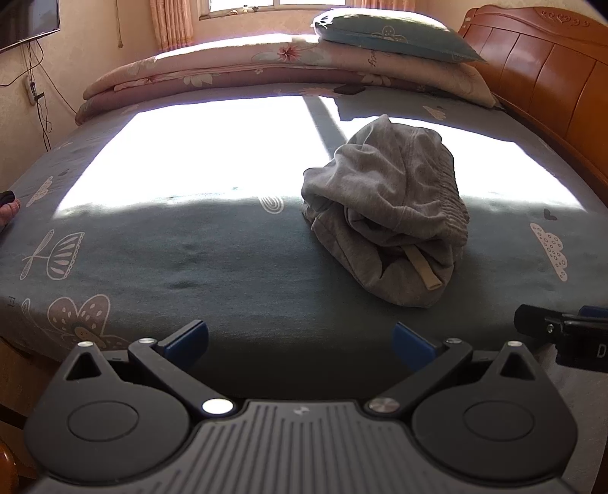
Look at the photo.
- Looking at this photo, what's the depth of the blue patterned bed sheet located at column 189, row 266?
[A] 36.6 inches [B] 13.3 inches [C] 26.1 inches [D] 18.7 inches
- [B]
- The teal pillow located at column 391, row 34 — depth?
[A] 17.7 inches [B] 30.7 inches
- [B]
- what depth is the point at column 361, row 344 at
[A] 21.5 inches [B] 10.6 inches
- [B]
- Give the depth of the folded floral quilt located at column 236, row 72 relative to the camera.
[A] 36.2 inches [B] 59.6 inches
- [A]
- distance camera the point at column 106, row 296
[A] 11.9 inches [B] 24.2 inches
- [A]
- Give the depth of the crumpled grey garment located at column 387, row 212 relative to the camera.
[A] 9.8 inches [B] 4.9 inches
- [A]
- The point at column 130, row 152: how much farther than the point at column 458, row 453?
[A] 33.4 inches [B] 52.8 inches [C] 21.2 inches [D] 13.4 inches
- [C]
